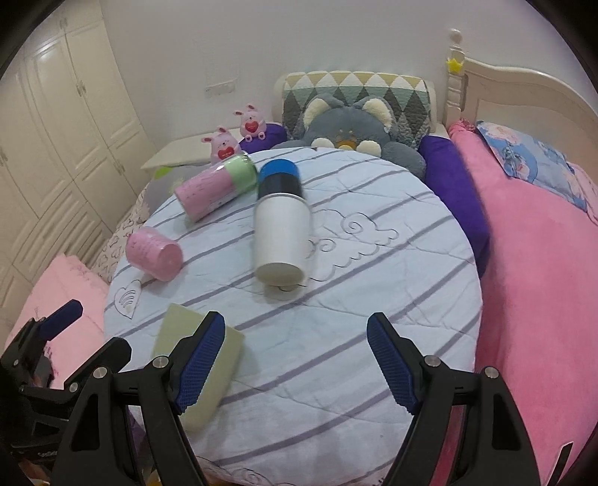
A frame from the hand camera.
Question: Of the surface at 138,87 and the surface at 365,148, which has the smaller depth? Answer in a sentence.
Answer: Pretty sure it's the surface at 365,148.

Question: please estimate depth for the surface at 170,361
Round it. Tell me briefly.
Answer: Roughly 3 in from the viewpoint.

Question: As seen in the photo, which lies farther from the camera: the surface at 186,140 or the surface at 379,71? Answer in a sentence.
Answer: That's the surface at 186,140.

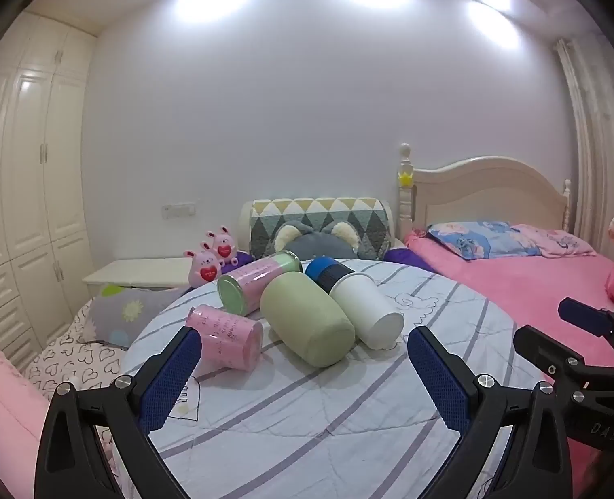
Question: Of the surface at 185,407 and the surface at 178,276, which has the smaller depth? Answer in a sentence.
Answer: Pretty sure it's the surface at 185,407.

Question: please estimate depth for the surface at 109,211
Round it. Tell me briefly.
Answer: Roughly 53 in from the viewpoint.

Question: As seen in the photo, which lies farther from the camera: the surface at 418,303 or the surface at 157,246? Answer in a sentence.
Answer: That's the surface at 157,246.

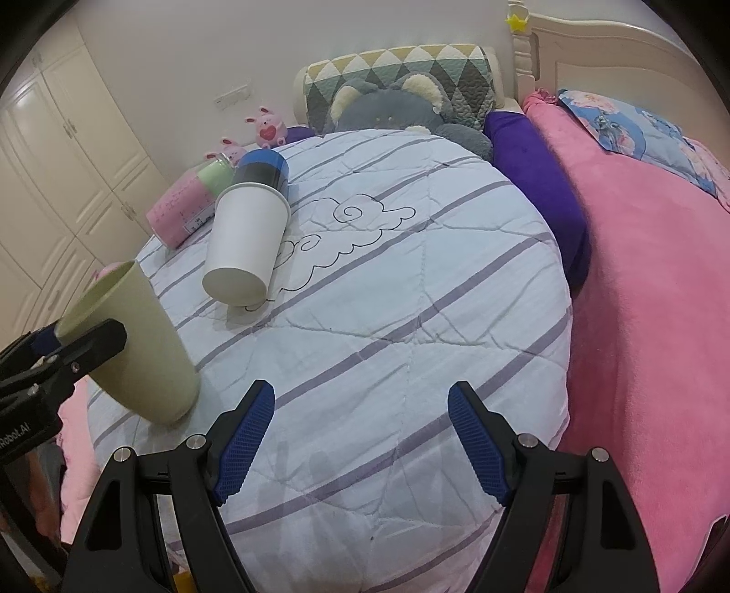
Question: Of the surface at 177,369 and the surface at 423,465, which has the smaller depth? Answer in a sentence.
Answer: Pretty sure it's the surface at 423,465.

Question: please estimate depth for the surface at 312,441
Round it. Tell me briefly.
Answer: Roughly 6 in from the viewpoint.

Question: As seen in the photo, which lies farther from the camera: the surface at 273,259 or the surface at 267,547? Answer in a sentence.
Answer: That's the surface at 273,259.

